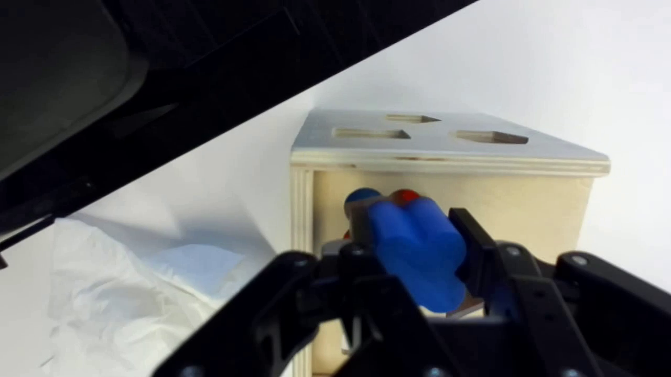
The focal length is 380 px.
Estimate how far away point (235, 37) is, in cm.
99.6
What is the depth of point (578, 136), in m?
0.318
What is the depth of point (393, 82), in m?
0.300
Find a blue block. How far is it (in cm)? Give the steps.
Pixel: (427, 264)
Opposite edges: (384, 201), (461, 301)
Apparent size = sqrt((461 - 384)^2 + (301 - 201)^2) = 126 px
Actual size ≈ 5.0 cm
Distance from the camera = focal length * actual size / apparent size = 380 * 5.0 / 126 = 15.1 cm
